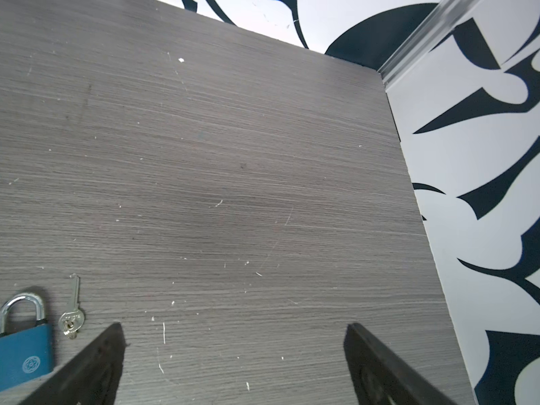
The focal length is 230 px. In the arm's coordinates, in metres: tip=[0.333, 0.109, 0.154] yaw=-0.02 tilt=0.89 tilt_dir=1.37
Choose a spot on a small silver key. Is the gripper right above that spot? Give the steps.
Small silver key: at (70, 322)
Where the gripper would land: (202, 318)
Gap right in the picture ≈ -0.113 m
Gap up in the picture ≈ -0.001 m
Picture right, in the arm's axes = (cos(yaw), sin(yaw)) = (cos(-0.02), sin(-0.02)) = (1.000, -0.020)
Picture up, in the arm's axes = (-sin(yaw), cos(yaw)) = (0.020, 1.000)
Move = gap right * picture right + gap up * picture up = -0.113 * (1.000, -0.020) + (-0.001) * (0.020, 1.000) = (-0.113, 0.001) m
Goal = tip + move = (0.333, 0.109) + (-0.113, 0.001) = (0.220, 0.110) m
Length of the move = sqrt((-0.113)^2 + 0.001^2) = 0.113 m
Lined up (within 0.02 m)? 0.113 >= 0.02, so no
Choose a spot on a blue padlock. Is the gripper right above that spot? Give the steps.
Blue padlock: at (21, 359)
Where the gripper would land: (202, 318)
Gap right in the picture ≈ -0.137 m
Gap up in the picture ≈ -0.024 m
Picture right, in the arm's axes = (cos(yaw), sin(yaw)) = (cos(-0.02), sin(-0.02)) = (1.000, -0.020)
Picture up, in the arm's axes = (-sin(yaw), cos(yaw)) = (0.020, 1.000)
Move = gap right * picture right + gap up * picture up = -0.137 * (1.000, -0.020) + (-0.024) * (0.020, 1.000) = (-0.137, -0.021) m
Goal = tip + move = (0.333, 0.109) + (-0.137, -0.021) = (0.196, 0.088) m
Length of the move = sqrt((-0.137)^2 + (-0.021)^2) = 0.139 m
Lined up (within 0.02 m)? 0.139 >= 0.02, so no
